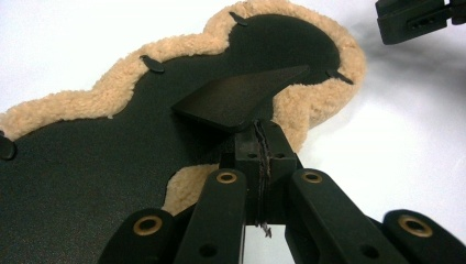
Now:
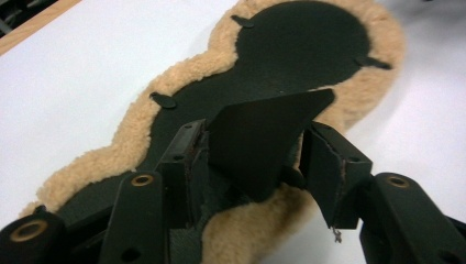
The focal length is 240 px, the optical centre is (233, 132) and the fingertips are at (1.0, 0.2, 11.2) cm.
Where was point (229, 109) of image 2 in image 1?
[213, 83]
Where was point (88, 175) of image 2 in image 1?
[61, 111]
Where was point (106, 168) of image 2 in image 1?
[81, 109]
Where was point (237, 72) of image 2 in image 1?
[226, 57]
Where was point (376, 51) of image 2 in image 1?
[343, 68]
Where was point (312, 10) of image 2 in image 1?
[298, 26]
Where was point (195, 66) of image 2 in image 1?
[188, 42]
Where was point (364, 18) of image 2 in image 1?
[338, 42]
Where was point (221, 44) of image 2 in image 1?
[216, 31]
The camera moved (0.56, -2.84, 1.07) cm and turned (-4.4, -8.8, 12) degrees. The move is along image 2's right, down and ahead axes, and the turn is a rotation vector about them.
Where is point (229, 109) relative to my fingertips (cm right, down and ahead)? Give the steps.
In image 1: (213, 83)
Lens distortion: small
With the camera's turn undone = (213, 83) rotated by (4.4, 8.8, -12) degrees = (238, 65)
Shift in y = 65 - 109 = -44 px
Pixels from centre = 65 - 132 = -67 px
Depth = (focal length * move down - pixels from centre * move ahead) / shift = (240 * (-2.84) - (-67) * 1.07) / (-44) = (-681.6 - (-71.69)) / (-44) = -609.91 / (-44) = 13.9 cm
Right of the camera = (x - centre x) * depth / focal length = (229 - 233) * 13.9 / 240 = -0.2 cm
Down from the camera = (y - centre y) * depth / focal length = (109 - 132) * 13.9 / 240 = -1.3 cm
Offset = (right, down, depth) - fingertips = (-0.2, -1.3, 13.9) - (1.0, 0.2, 11.2) = (-1.2, -1.5, 2.7) cm
Between the fingers? no
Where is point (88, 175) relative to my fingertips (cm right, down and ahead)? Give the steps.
In image 1: (61, 111)
Lens distortion: small
With the camera's turn undone = (61, 111) rotated by (4.4, 8.8, -12) degrees = (109, 125)
Shift in y = 125 - 175 = -50 px
Pixels from centre = 125 - 132 = -7 px
Depth = (focal length * move down - pixels from centre * move ahead) / shift = (240 * (-2.84) - (-7) * 1.07) / (-50) = (-681.6 - (-7.49)) / (-50) = -674.11 / (-50) = 13.5 cm
Right of the camera = (x - centre x) * depth / focal length = (88 - 233) * 13.5 / 240 = -8.2 cm
Down from the camera = (y - centre y) * depth / focal length = (175 - 132) * 13.5 / 240 = 2.4 cm
Offset = (right, down, depth) - fingertips = (-8.2, 2.4, 13.5) - (1.0, 0.2, 11.2) = (-9.2, 2.2, 2.3) cm
Between the fingers? no
